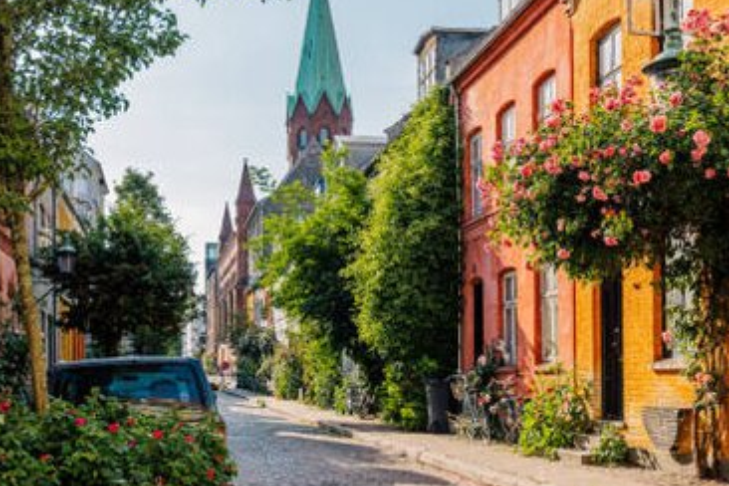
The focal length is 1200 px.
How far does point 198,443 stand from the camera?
7.22 m

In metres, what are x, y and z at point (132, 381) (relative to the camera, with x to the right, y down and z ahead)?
(-2.29, 1.36, 11.85)

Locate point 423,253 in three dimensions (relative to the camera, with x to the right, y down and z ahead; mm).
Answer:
(1135, 210, 23081)

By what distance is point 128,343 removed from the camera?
58.2 meters

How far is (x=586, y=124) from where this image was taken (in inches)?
461

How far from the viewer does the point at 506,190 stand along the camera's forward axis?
12.7 metres

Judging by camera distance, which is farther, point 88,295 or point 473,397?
point 88,295

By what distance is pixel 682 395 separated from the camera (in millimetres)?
13694

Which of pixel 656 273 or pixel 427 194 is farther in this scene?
pixel 427 194

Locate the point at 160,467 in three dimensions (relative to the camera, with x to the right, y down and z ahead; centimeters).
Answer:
(-115, 126, 675)

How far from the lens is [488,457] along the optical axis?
16.6 m

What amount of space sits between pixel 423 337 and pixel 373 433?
2092 millimetres

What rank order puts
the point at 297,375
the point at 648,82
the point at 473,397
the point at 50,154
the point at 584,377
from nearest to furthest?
the point at 50,154 < the point at 648,82 < the point at 584,377 < the point at 473,397 < the point at 297,375

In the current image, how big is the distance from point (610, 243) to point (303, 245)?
1661 cm

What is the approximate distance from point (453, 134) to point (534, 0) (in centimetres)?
515

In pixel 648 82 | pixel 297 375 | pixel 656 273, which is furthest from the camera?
pixel 297 375

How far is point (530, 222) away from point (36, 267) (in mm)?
19988

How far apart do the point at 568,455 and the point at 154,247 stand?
18.1m

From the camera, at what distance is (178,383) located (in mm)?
11856

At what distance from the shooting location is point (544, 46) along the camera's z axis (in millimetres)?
18691

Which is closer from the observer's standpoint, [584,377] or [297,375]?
[584,377]

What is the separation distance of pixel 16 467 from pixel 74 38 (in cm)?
301

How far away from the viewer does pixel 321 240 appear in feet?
90.6
